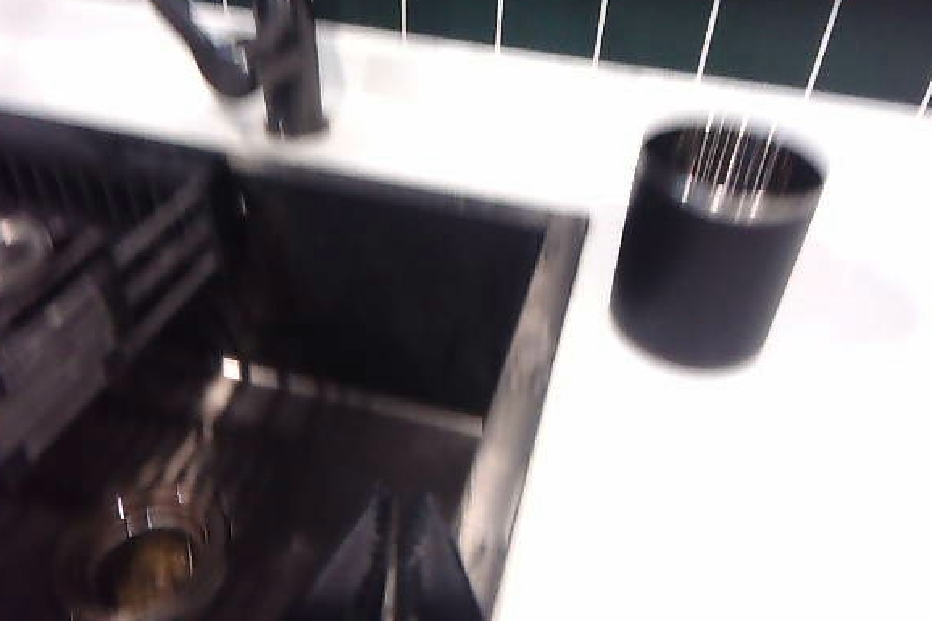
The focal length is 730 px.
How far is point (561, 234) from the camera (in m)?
0.464
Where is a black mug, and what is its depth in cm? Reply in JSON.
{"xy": [700, 237], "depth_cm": 32.9}
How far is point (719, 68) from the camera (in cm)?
53.9
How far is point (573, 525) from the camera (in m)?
0.304
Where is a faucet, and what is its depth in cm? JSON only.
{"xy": [278, 60], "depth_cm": 49.9}
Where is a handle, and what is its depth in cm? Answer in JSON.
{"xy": [234, 79], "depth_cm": 46.9}
